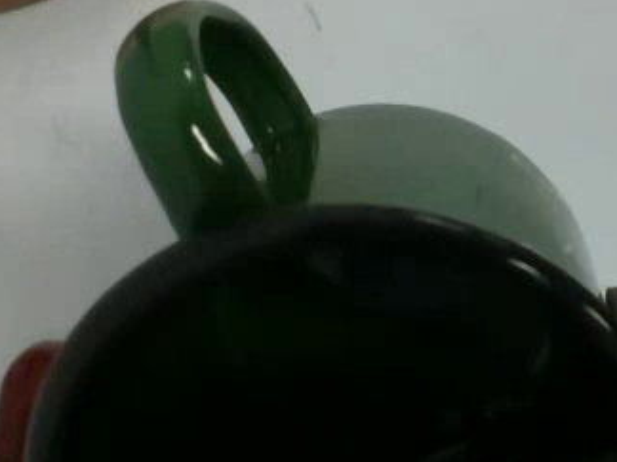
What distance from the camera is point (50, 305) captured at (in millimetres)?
345

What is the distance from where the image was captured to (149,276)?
0.475 feet

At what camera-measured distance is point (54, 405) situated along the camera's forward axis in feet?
0.496

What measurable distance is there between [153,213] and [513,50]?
117 millimetres

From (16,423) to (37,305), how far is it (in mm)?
66

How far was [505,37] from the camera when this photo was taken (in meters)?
0.338

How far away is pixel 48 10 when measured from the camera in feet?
1.164

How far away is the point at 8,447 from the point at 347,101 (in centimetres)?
13.5

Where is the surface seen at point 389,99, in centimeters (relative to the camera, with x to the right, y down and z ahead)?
(2.4, -3.9, 34.1)

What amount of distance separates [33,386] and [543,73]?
0.167 meters

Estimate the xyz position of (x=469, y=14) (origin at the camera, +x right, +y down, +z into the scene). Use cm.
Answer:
(4.8, -6.5, 34.0)

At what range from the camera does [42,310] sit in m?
0.345

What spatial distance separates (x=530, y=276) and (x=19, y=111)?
239 millimetres

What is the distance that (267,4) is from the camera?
347 millimetres

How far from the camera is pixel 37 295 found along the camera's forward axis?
345 millimetres

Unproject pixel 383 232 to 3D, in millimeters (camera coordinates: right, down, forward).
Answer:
(9, 0, 142)

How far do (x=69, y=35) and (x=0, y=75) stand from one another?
0.023 meters

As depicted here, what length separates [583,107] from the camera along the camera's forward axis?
1.092 ft
